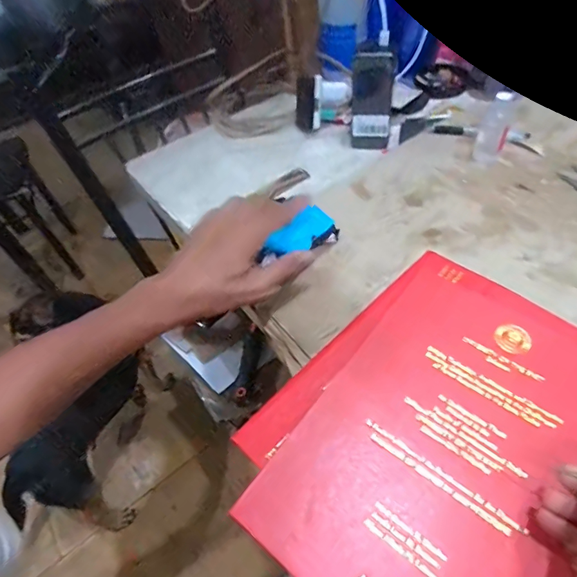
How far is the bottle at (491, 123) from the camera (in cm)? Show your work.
Edges: (505, 91), (480, 163)
Real size ≈ 10.0 cm
Size in the image = sqrt((505 - 480)^2 + (163 - 91)^2) = 76 px
Focal length ≈ 410 px
Distance = focal length * real size / size in the image = 410 * 10.0 / 76 = 53.9 cm
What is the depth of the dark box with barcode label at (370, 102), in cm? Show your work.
Edges: (376, 42), (365, 149)
Real size ≈ 15.2 cm
Size in the image = sqrt((376 - 365)^2 + (149 - 42)^2) = 108 px
Distance = focal length * real size / size in the image = 410 * 15.2 / 108 = 57.7 cm
